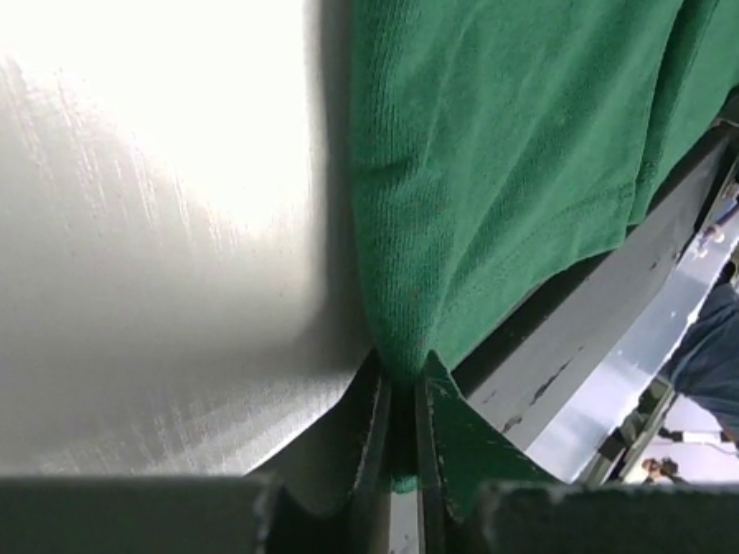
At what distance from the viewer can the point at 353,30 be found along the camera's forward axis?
90 millimetres

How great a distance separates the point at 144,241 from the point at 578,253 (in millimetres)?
149

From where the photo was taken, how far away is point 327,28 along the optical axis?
88mm

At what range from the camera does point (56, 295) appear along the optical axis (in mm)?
79

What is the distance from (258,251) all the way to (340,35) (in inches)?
1.35

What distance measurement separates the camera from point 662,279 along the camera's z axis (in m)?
0.416

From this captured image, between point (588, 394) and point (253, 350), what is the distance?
37.9 centimetres

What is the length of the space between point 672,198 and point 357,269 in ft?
0.804

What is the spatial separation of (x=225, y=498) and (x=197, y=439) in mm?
87

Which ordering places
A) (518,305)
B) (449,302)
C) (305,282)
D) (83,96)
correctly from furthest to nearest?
(518,305), (449,302), (305,282), (83,96)

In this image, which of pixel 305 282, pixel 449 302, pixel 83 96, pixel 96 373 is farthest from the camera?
pixel 449 302

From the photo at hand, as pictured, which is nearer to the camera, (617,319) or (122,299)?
(122,299)

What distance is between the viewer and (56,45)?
6.4 centimetres

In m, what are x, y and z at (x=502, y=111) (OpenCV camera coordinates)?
(0.025, -0.032, 0.127)

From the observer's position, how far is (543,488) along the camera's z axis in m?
0.034

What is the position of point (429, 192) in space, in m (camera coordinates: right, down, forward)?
(0.010, -0.015, 0.115)

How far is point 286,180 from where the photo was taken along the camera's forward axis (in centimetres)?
9.8

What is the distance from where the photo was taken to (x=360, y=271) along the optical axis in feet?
0.391

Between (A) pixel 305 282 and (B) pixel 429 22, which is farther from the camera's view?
(A) pixel 305 282

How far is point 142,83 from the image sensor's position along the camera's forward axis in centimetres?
7.3

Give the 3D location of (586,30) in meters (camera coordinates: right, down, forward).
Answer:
(0.045, -0.052, 0.136)

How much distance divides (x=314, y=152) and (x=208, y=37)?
0.027 metres

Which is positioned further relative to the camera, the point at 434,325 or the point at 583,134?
the point at 583,134
